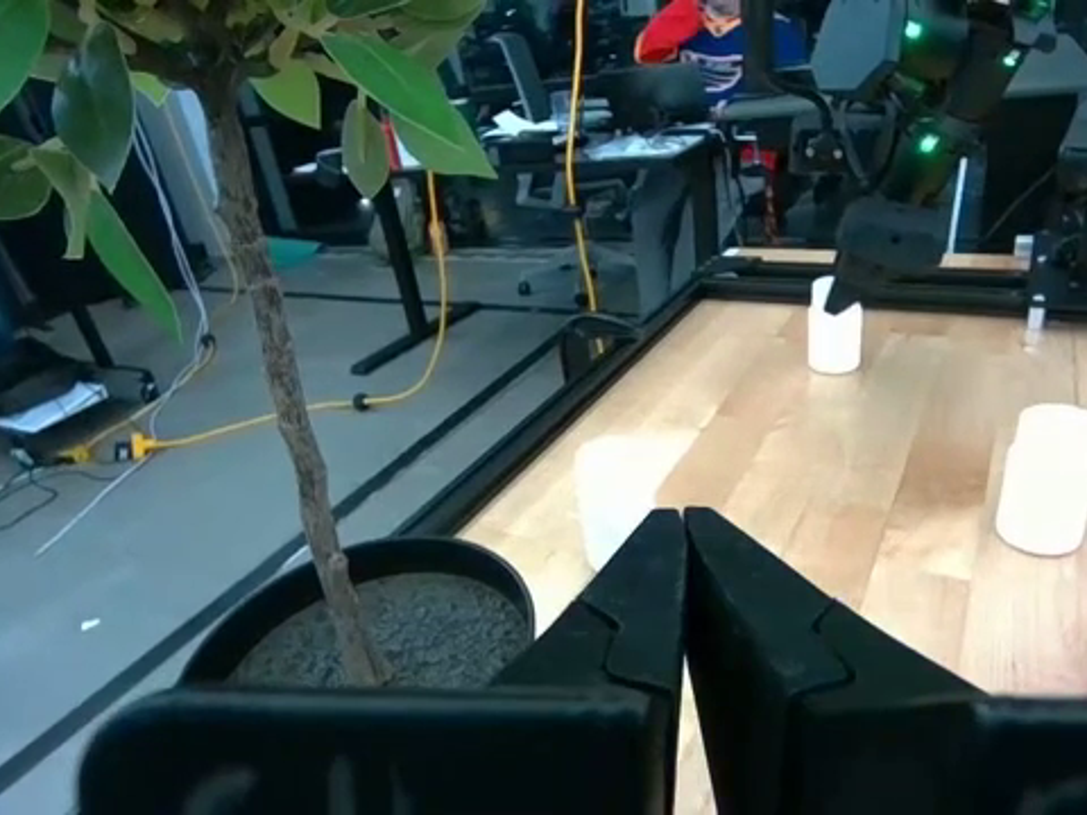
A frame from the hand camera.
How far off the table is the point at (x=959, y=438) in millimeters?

Its height is 0 mm.

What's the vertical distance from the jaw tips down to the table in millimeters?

The drop is 199 mm.

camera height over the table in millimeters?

It's 269 mm up.

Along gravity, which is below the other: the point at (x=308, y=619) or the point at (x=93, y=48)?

The point at (x=308, y=619) is lower.

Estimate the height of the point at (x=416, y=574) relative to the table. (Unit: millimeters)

Its height is 85 mm.

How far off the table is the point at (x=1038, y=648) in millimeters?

Its height is 0 mm.

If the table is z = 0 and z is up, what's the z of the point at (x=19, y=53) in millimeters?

It's 275 mm up.

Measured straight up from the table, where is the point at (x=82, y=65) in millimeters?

It's 273 mm up.

